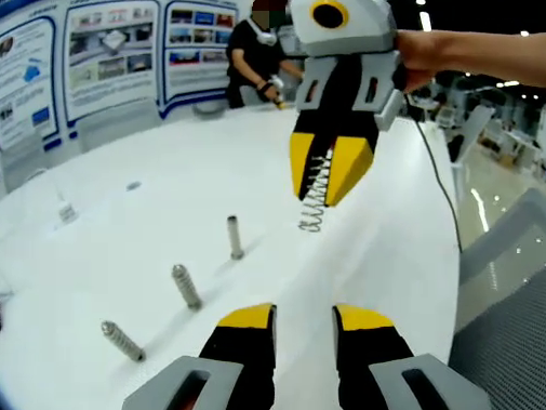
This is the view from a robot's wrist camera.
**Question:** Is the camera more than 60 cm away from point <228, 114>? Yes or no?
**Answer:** Yes.

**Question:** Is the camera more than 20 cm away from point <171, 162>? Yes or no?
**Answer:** Yes.

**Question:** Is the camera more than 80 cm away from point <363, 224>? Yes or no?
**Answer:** No.

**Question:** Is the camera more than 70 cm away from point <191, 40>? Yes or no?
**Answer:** Yes.

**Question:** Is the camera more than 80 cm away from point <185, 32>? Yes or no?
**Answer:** Yes.

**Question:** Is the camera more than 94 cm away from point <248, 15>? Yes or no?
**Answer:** Yes.

